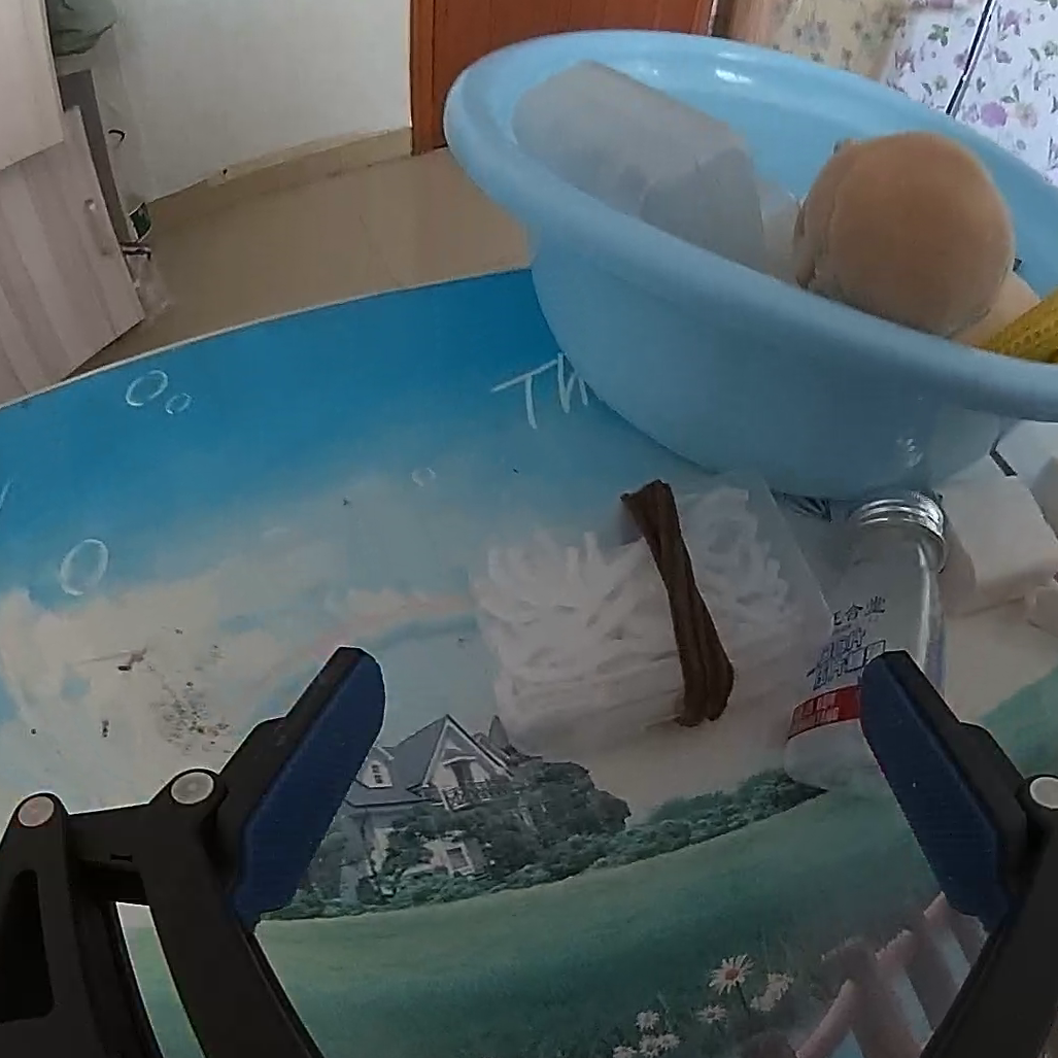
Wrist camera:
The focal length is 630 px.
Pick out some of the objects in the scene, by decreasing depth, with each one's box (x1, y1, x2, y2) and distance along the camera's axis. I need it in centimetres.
- clear glass bottle: [784, 492, 946, 792], 14.4 cm
- translucent plastic container: [472, 476, 831, 750], 13.8 cm
- brown strip: [622, 480, 735, 726], 12.7 cm
- translucent plastic container: [514, 62, 769, 270], 11.7 cm
- round beige bread bun: [794, 132, 1015, 337], 10.2 cm

